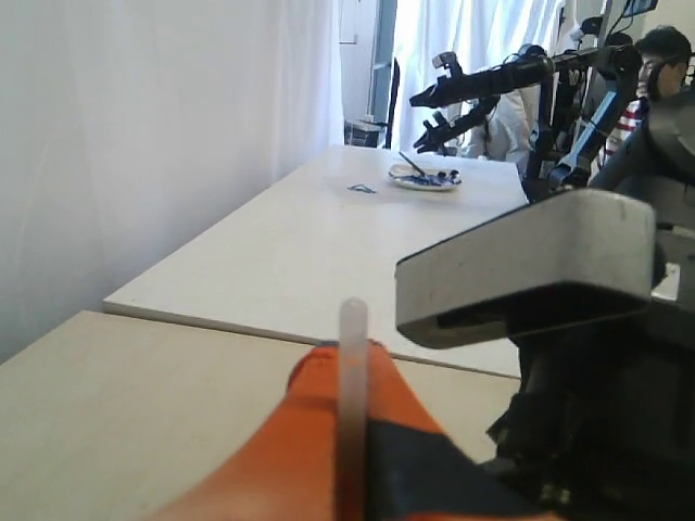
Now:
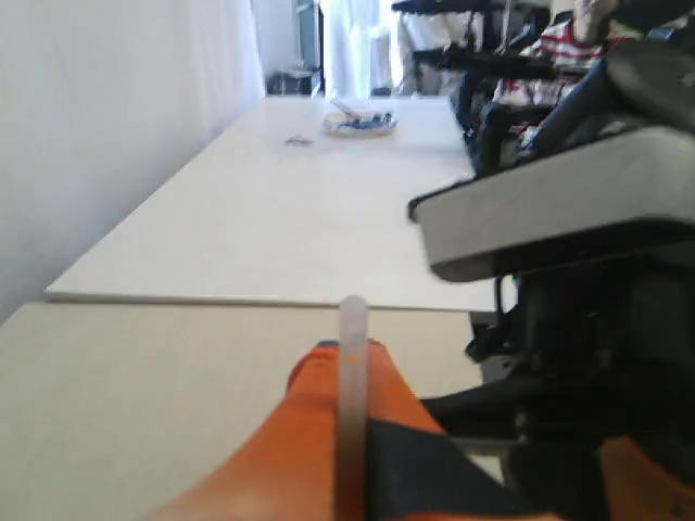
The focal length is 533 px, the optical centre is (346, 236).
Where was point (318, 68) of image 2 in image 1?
[387, 124]
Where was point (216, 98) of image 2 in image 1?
[288, 140]
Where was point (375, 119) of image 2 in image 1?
[440, 175]
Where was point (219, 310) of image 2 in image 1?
[266, 341]
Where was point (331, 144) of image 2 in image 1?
[394, 195]
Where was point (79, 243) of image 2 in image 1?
[142, 260]
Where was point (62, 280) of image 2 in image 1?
[121, 292]
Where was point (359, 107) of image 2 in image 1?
[426, 162]
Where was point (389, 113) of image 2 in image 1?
[455, 171]
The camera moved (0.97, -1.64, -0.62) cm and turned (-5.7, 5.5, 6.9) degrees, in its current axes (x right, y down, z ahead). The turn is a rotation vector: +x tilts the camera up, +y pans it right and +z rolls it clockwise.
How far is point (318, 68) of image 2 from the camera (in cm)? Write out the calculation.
In image 1: (387, 124)
Lens distortion: small
With the camera's turn undone = (387, 124) rotated by (5.7, -5.5, -6.9) degrees = (319, 66)
Parallax in y = 66 − 68 = -2 px, too small to triangulate
Estimated depth ≈ 348.1 cm
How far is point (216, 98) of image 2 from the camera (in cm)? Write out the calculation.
In image 1: (288, 140)
Lens distortion: small
With the camera's turn undone = (288, 140) rotated by (5.7, -5.5, -6.9) degrees = (219, 93)
Parallax in y = 93 − 98 = -5 px, too small to triangulate
Estimated depth ≈ 175.9 cm
